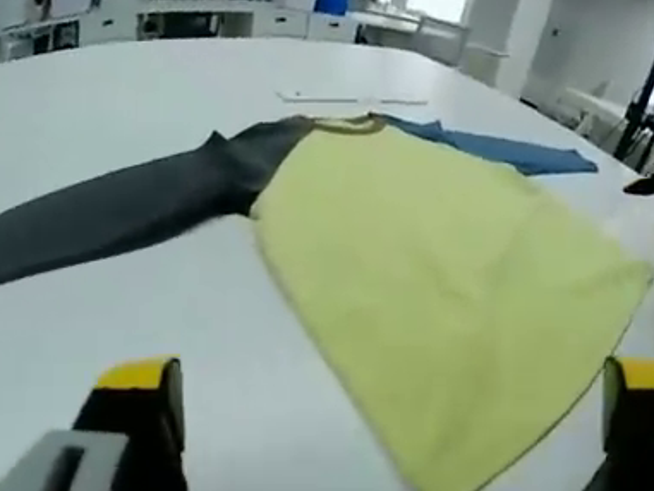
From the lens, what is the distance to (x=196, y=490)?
13.2 centimetres

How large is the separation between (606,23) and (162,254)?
18.869 ft

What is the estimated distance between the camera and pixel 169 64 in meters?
0.639

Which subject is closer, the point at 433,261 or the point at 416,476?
the point at 416,476

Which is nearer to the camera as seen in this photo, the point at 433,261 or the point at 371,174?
the point at 433,261

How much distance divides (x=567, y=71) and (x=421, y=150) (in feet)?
17.532

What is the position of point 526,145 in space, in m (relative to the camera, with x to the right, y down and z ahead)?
(0.359, -0.180, 0.568)

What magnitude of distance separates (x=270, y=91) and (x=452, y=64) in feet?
8.217

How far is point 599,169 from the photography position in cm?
57.1

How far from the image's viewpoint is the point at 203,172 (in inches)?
12.92

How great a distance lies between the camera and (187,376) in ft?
0.587

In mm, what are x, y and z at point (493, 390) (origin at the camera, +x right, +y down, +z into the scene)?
(97, 91, 191)

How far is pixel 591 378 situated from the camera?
0.196m

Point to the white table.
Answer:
[47, 306]

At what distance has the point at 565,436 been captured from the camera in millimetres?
162

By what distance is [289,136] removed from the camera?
1.350ft

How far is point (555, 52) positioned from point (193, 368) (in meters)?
5.838

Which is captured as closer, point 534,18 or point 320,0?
point 320,0
